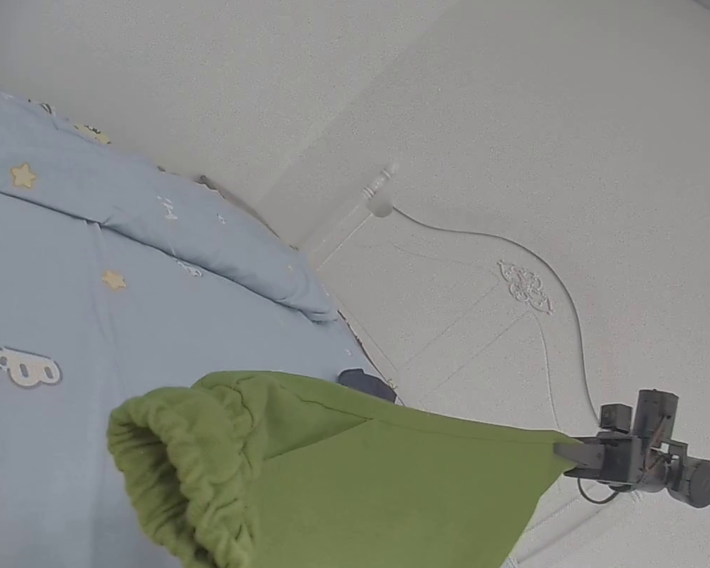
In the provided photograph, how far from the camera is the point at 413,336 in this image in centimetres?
131.6

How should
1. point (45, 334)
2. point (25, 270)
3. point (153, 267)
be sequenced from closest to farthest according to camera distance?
point (45, 334) → point (25, 270) → point (153, 267)

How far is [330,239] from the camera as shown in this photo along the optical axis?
160.0cm

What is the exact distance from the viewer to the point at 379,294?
4.659 feet

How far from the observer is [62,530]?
0.120 m

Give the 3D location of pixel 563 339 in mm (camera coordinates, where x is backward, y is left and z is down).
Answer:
(-1138, -656, 139)

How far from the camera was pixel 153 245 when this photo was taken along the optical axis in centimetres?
53.2

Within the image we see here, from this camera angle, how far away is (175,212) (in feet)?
1.883

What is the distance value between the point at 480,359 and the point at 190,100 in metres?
1.460

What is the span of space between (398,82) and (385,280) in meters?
1.040

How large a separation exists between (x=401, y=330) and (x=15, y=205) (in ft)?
3.919

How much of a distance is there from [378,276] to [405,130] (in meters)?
0.697

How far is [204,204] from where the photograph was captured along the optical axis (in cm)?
73.4

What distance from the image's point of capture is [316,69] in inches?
66.80

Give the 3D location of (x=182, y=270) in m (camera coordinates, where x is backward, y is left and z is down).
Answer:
(-0.554, 0.270, -0.031)

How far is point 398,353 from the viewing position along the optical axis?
1315 millimetres

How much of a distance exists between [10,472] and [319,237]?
5.045ft

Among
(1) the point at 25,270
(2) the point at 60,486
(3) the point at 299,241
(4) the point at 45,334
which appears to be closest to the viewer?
(2) the point at 60,486

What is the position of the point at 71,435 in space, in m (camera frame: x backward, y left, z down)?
(-0.172, 0.177, 0.091)

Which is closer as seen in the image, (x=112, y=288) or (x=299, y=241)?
(x=112, y=288)

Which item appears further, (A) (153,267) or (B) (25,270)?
(A) (153,267)

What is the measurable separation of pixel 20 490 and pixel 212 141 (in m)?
1.706

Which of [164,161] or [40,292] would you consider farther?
[164,161]
